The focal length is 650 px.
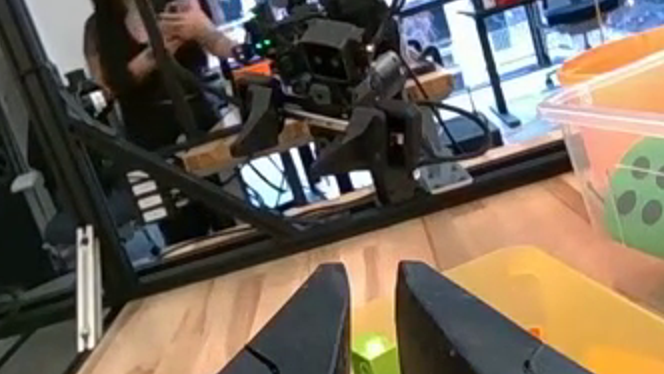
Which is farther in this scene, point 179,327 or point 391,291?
point 179,327

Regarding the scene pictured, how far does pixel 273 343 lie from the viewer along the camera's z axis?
76 mm

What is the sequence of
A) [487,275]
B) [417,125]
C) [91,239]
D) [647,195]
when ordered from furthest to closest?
[91,239] → [417,125] → [487,275] → [647,195]

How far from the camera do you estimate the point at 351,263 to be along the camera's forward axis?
0.699m

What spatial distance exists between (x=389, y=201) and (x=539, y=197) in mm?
170

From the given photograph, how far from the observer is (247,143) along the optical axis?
587 millimetres

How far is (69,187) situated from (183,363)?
0.927 feet

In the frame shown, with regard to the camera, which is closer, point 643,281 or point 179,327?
point 643,281

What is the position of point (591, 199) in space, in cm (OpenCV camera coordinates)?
(18.9, 0.9, 48.0)

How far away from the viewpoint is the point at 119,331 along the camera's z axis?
71.5 cm

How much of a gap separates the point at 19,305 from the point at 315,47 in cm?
56.7

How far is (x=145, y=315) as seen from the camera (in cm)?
73.9

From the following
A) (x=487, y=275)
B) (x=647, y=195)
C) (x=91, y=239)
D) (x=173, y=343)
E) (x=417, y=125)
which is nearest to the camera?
(x=647, y=195)

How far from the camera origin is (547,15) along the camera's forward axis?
3894mm

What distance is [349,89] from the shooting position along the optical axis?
59.5 centimetres

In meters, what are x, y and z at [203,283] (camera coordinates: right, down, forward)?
(-0.155, 0.115, 0.783)

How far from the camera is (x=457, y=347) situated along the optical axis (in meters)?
0.076

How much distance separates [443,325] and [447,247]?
0.590 meters

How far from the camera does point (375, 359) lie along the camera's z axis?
0.378 meters

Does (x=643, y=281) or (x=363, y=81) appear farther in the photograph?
(x=363, y=81)

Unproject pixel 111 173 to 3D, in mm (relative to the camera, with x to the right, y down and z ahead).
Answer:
(-271, -17, 799)

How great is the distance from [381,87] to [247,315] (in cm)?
25.8

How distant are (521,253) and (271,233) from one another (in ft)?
1.258
